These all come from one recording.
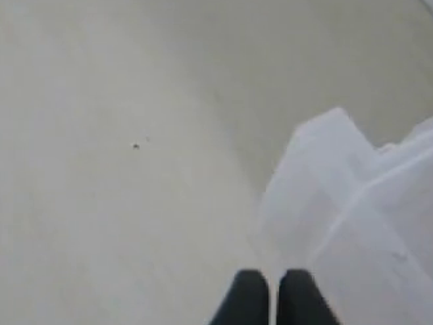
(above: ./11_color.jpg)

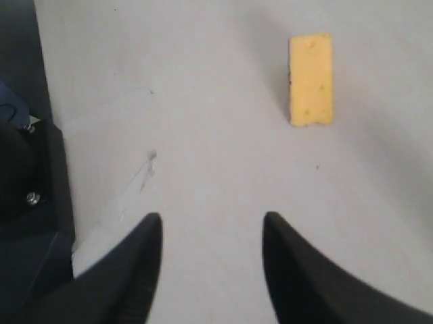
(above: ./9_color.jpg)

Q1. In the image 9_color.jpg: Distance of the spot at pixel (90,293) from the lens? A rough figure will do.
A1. It's about 81 millimetres away.

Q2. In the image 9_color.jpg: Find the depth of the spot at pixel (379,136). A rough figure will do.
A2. Roughly 267 millimetres from the viewpoint.

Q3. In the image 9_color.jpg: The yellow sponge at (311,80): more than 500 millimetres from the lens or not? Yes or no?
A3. No.

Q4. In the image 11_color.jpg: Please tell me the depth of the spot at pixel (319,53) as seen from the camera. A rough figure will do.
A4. About 483 millimetres from the camera.

